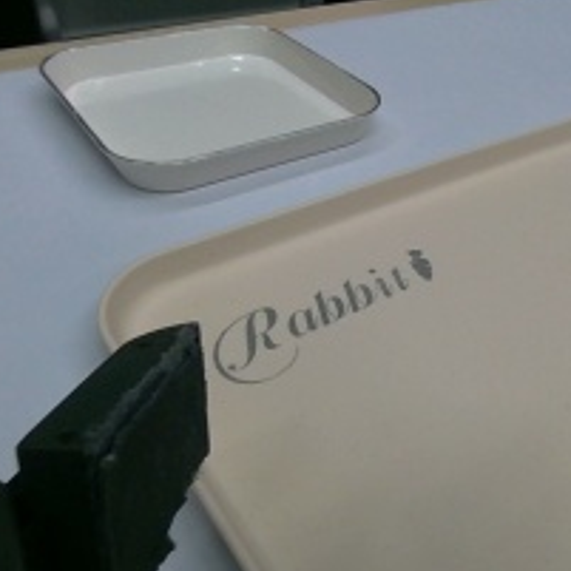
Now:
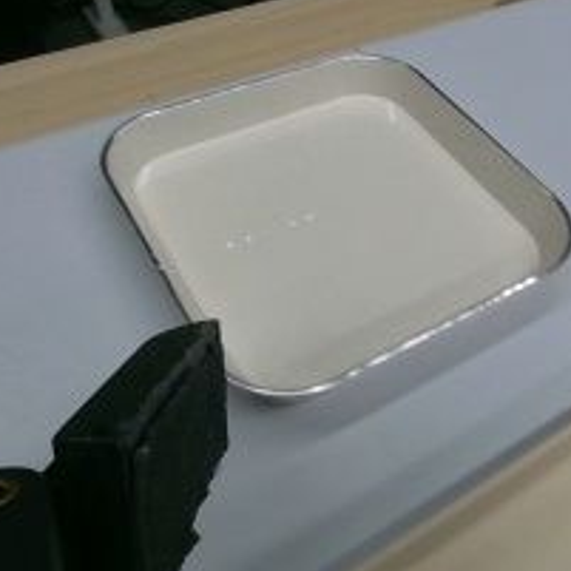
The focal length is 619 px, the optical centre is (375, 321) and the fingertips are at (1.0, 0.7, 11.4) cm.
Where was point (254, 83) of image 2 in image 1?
[157, 37]
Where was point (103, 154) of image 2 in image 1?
[42, 65]
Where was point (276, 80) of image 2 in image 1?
[175, 37]
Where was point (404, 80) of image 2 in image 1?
[268, 39]
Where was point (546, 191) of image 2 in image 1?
[360, 82]
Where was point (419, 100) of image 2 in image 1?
[278, 49]
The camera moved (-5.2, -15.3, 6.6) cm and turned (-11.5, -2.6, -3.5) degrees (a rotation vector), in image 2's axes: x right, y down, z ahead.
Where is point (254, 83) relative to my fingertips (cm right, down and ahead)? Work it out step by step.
Match in image 1: (157, 37)
Lens distortion: small
Without the rotation = (157, 37) rotated by (11.5, 2.6, 3.5) degrees = (186, -139)
Shift in y = -139 − 83 = -222 px
Pixels from centre = -139 − 321 = -460 px
Depth = (focal length × move down − pixels from centre × move ahead) ÷ shift = (619 × (-15.3) − (-460) × 6.6) ÷ (-222) = (-9470.7 − (-3036)) ÷ (-222) = -6434.7 ÷ (-222) = 29.0 cm
Right of the camera = (x − centre x) × depth ÷ focal length = (254 − 375) × 29.0 ÷ 619 = -5.7 cm
Down from the camera = (y − centre y) × depth ÷ focal length = (83 − 321) × 29.0 ÷ 619 = -11.2 cm
From the fingertips = (right, down, depth) − fingertips = (-5.7, -11.2, 29.0) − (1.0, 0.7, 11.4) = (-6.7, -11.9, 17.6) cm
Would closing now pinch that exact spot? no
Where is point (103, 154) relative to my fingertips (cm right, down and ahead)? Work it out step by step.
Match in image 1: (42, 65)
Lens distortion: small
Without the rotation = (42, 65) rotated by (11.5, 2.6, 3.5) degrees = (63, -109)
Shift in y = -109 − 154 = -263 px
Pixels from centre = -109 − 321 = -430 px
Depth = (focal length × move down − pixels from centre × move ahead) ÷ shift = (619 × (-15.3) − (-430) × 6.6) ÷ (-263) = (-9470.7 − (-2838)) ÷ (-263) = -6632.7 ÷ (-263) = 25.2 cm
Right of the camera = (x − centre x) × depth ÷ focal length = (103 − 375) × 25.2 ÷ 619 = -11.1 cm
Down from the camera = (y − centre y) × depth ÷ focal length = (154 − 321) × 25.2 ÷ 619 = -6.8 cm
From the fingertips = (right, down, depth) − fingertips = (-11.1, -6.8, 25.2) − (1.0, 0.7, 11.4) = (-12.1, -7.5, 13.8) cm
Would closing now pinch that exact spot? no
